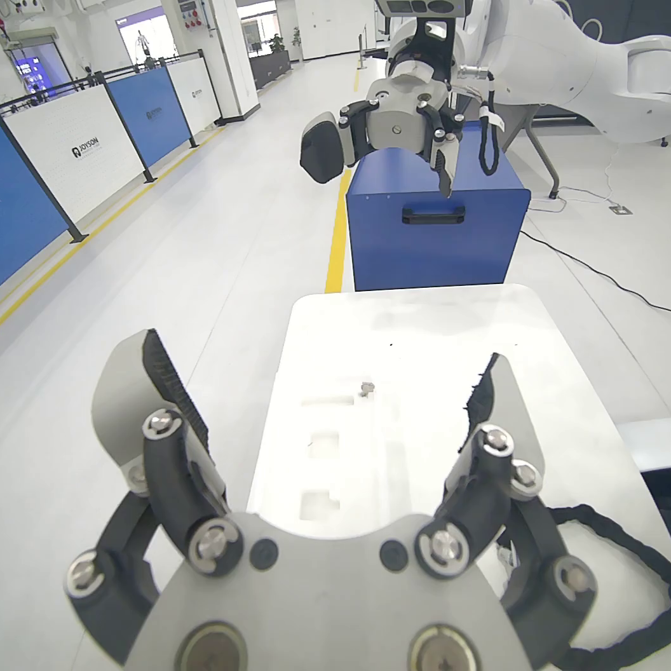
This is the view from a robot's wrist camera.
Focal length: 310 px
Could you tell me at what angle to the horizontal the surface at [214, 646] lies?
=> about 18°
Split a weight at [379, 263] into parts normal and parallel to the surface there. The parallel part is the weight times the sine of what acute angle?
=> about 90°
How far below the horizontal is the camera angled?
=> about 44°
